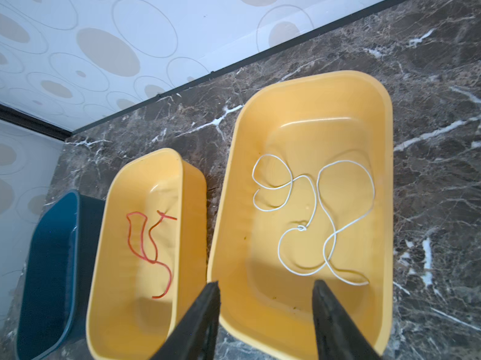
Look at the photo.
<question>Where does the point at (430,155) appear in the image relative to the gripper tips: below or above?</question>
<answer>The point at (430,155) appears above the gripper tips in the image.</answer>
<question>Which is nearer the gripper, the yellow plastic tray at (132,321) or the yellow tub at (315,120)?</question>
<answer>Looks like the yellow tub.</answer>
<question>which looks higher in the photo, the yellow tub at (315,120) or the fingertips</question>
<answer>In the photo, the yellow tub at (315,120) appears higher than the fingertips.</answer>
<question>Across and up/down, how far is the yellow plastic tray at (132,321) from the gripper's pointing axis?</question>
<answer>Go 7.7 inches left and 9.0 inches down.</answer>
